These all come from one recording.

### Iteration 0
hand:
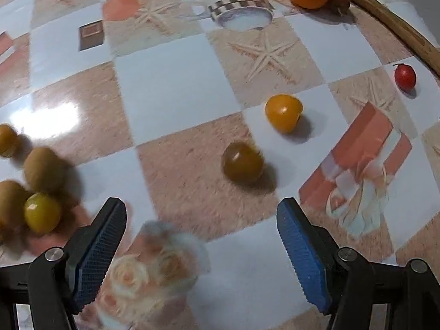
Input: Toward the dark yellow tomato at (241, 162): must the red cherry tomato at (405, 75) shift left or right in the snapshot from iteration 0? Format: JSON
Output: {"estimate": "left"}

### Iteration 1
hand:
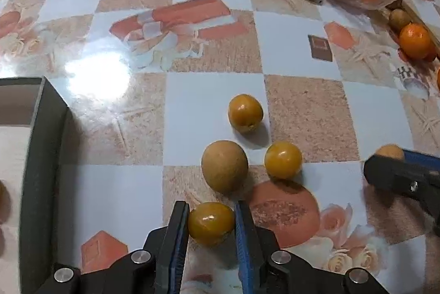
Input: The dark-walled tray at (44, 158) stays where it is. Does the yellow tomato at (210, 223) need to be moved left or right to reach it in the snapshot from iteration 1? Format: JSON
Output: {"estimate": "left"}
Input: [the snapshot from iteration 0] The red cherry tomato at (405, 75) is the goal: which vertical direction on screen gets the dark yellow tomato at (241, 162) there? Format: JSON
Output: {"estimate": "up"}
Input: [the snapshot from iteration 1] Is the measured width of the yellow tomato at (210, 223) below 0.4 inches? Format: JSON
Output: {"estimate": false}
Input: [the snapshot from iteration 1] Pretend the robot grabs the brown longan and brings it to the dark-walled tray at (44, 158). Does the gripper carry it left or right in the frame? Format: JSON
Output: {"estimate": "left"}
